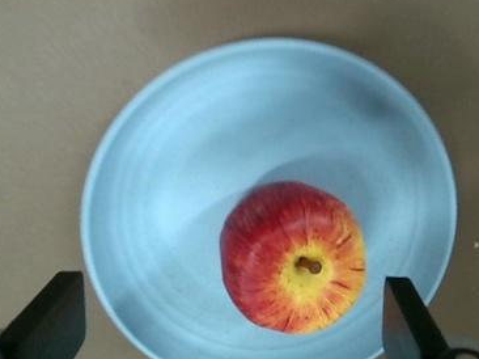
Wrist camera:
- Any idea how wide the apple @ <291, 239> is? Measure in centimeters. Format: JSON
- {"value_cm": 6.8}
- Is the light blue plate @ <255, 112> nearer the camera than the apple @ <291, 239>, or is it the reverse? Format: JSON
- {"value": "apple"}
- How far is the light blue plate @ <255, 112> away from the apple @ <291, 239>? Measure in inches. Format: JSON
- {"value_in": 3.0}
